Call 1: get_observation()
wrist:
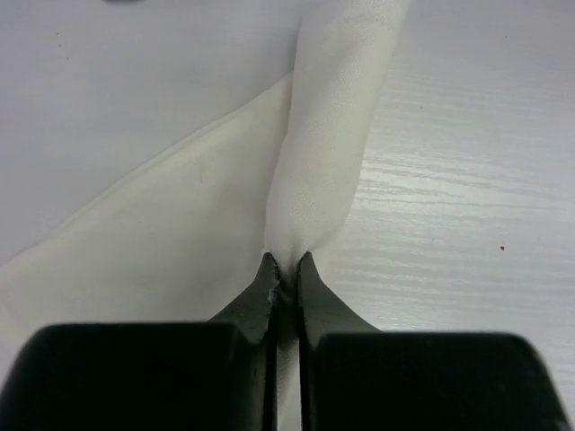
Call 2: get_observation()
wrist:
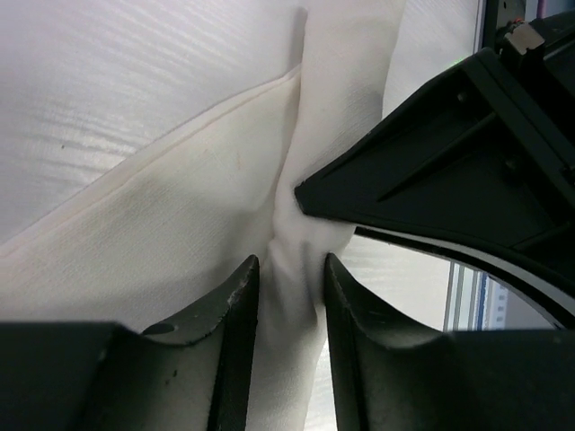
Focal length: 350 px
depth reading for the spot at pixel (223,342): 2.9 in
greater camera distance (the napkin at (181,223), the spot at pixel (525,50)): the napkin at (181,223)
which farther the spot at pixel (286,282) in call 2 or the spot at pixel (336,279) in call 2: the spot at pixel (286,282) in call 2
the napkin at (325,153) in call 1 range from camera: 6.3 in
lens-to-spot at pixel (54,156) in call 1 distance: 6.8 in
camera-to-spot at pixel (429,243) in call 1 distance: 6.7 in
